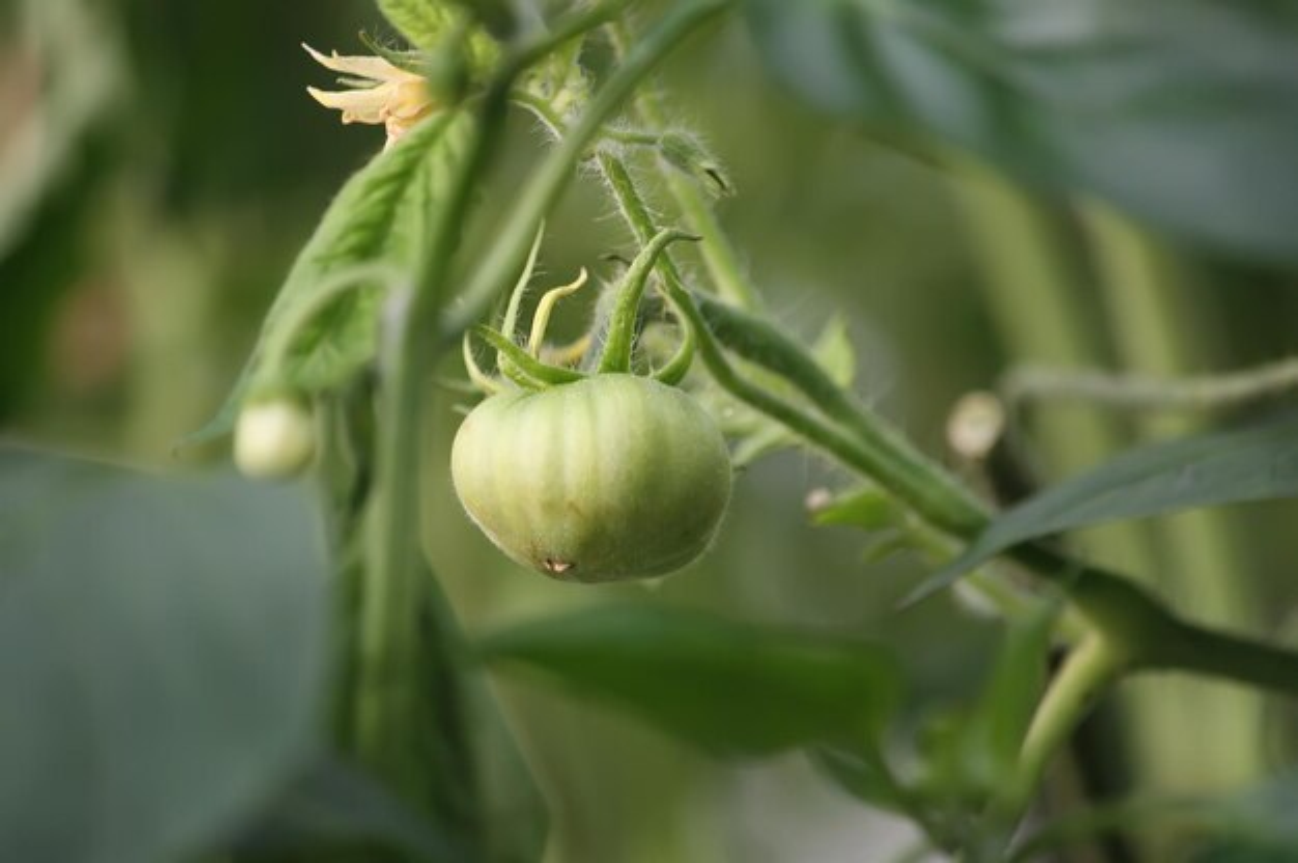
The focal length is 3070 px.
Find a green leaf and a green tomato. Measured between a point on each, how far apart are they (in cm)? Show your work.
Green leaf: pixel (712, 677), depth ≈ 35.5 cm
Green tomato: pixel (594, 478), depth ≈ 38.0 cm
Difference in the image plane ≈ 2.7 cm
Depth difference = 38.0 − 35.5 = 2.5 cm
Distance = √(difference in the image plane² + depth difference²) = √(2.7² + 2.5²) = 3.7 cm
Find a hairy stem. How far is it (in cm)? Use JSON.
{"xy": [693, 202], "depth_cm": 43.1}
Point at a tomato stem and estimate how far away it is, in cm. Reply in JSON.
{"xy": [633, 301], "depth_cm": 37.9}
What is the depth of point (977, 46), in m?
0.377
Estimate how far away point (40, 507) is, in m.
0.306
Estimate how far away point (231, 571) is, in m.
0.291
